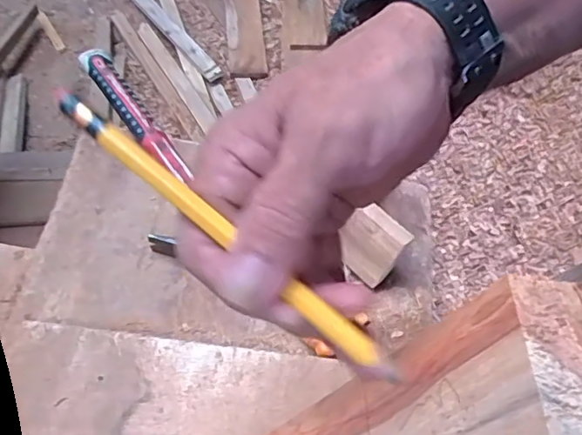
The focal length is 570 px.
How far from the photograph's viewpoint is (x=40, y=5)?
5.608 feet

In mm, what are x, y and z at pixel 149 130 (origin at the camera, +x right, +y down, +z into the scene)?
(-160, -99, 641)

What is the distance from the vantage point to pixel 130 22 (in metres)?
1.72

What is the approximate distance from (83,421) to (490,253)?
40.11 inches

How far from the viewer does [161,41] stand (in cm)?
169.7

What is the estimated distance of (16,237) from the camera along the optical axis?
1.14m

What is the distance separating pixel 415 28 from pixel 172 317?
0.42m

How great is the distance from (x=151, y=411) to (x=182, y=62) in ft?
4.33

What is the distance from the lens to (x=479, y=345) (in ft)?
0.61

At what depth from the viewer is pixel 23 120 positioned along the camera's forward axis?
1.48 m

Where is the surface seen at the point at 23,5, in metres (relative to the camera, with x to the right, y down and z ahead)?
(-0.828, -0.656, 1.752)

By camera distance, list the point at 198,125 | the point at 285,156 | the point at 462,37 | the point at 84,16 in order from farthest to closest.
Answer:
the point at 84,16 > the point at 198,125 > the point at 462,37 > the point at 285,156

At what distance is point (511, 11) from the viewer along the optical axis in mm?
247

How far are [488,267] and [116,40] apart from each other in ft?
4.05

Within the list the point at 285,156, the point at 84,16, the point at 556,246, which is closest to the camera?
the point at 285,156

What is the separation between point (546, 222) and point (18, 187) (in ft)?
3.84

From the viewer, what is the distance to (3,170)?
1.24 meters

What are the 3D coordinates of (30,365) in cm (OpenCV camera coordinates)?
(-23.4, 13.4, 51.0)

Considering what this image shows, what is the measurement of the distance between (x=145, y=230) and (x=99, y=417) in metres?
0.20

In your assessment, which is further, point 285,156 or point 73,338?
point 73,338

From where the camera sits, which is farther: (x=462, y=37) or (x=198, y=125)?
(x=198, y=125)

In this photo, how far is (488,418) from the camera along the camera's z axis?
17.9cm

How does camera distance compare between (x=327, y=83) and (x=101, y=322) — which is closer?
(x=327, y=83)
